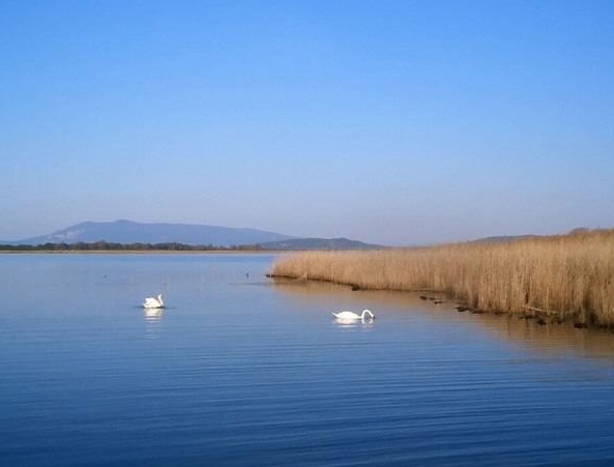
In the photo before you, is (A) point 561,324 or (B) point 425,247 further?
(B) point 425,247

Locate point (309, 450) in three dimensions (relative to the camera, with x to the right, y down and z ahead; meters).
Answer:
(0.02, 1.56, 6.33)

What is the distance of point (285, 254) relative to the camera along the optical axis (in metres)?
31.0

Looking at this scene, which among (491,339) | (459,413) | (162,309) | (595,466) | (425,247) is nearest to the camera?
(595,466)

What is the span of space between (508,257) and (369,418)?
29.7 feet

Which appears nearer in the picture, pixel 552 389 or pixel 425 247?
pixel 552 389

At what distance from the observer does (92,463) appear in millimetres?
6218

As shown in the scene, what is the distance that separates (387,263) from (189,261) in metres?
37.7

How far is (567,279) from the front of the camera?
13582 mm

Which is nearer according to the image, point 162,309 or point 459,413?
point 459,413

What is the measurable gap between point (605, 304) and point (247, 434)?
7.07 meters

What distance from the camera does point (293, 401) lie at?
7.94 m

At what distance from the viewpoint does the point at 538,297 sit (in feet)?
46.8

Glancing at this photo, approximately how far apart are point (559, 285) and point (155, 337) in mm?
6308

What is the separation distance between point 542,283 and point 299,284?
1162 centimetres

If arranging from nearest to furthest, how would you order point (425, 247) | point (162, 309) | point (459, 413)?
point (459, 413), point (162, 309), point (425, 247)

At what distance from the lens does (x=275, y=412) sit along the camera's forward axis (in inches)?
295

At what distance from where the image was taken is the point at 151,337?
12.8 m

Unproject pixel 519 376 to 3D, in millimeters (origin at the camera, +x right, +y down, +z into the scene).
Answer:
(2213, 1490, 9103)

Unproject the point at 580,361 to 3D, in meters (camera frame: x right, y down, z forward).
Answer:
(3.07, 1.44, 9.79)

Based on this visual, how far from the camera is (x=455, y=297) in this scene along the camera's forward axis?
18.3 m

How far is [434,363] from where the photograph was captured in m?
9.92

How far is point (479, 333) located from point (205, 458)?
272 inches
